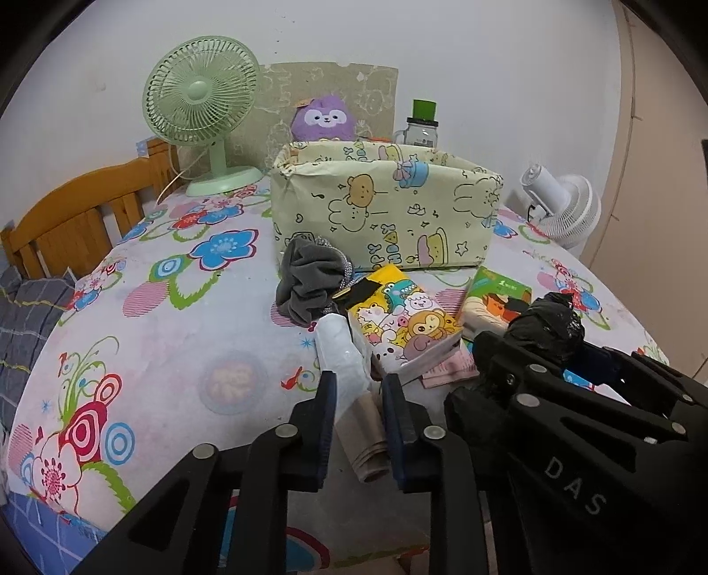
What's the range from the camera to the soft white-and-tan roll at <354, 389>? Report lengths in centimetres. 12.0 cm.
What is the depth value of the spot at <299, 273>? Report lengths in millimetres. 164 mm.
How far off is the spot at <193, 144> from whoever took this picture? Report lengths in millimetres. 357 mm.
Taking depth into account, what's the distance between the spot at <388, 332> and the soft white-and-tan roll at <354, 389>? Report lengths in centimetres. 4.2 cm.
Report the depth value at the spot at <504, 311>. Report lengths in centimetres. 17.3 cm.
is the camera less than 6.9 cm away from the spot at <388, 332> No.
